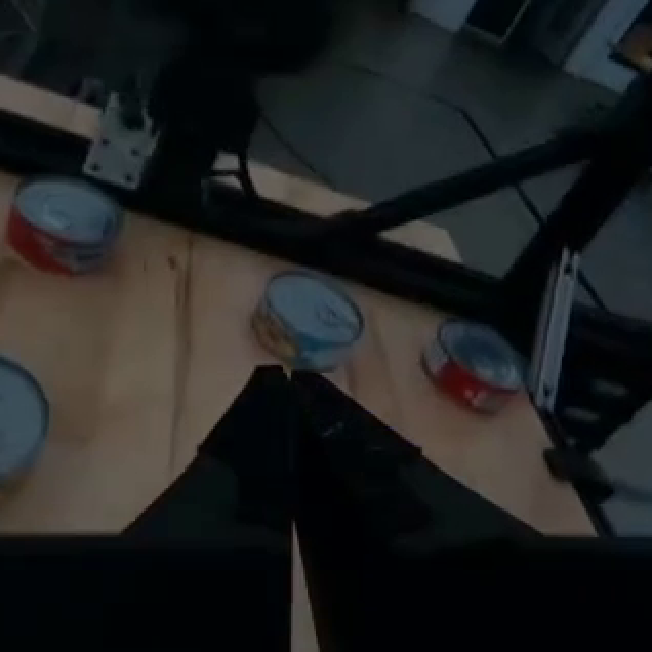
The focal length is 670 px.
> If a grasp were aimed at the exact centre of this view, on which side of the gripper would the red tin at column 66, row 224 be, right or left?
left
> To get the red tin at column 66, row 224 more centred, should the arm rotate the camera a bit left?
yes
